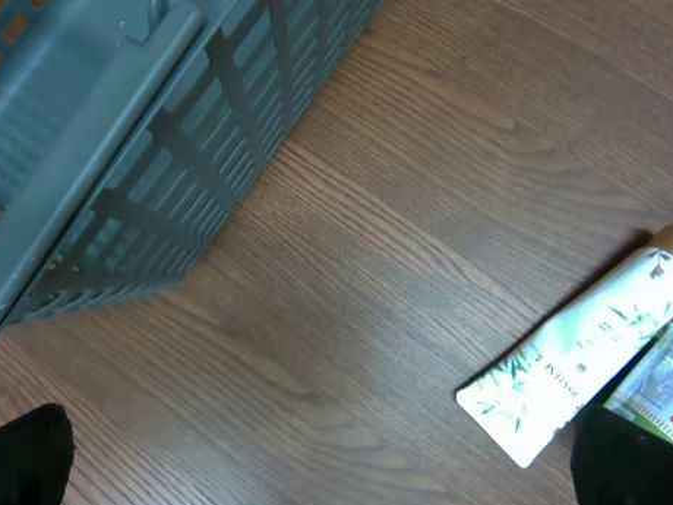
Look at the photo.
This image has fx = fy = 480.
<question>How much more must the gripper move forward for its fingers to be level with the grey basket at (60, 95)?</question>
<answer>Looks like 0.35 meters.</answer>
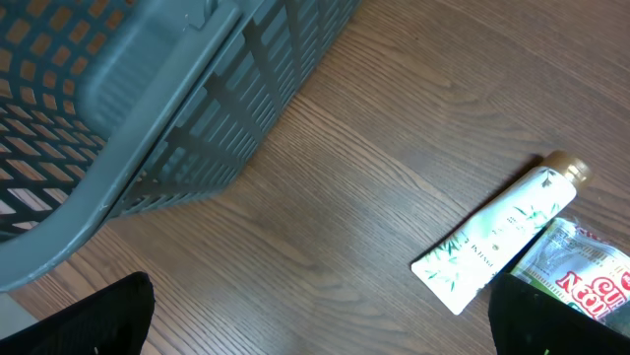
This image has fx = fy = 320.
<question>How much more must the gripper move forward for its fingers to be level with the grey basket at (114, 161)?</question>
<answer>Looks like 0.05 meters.</answer>
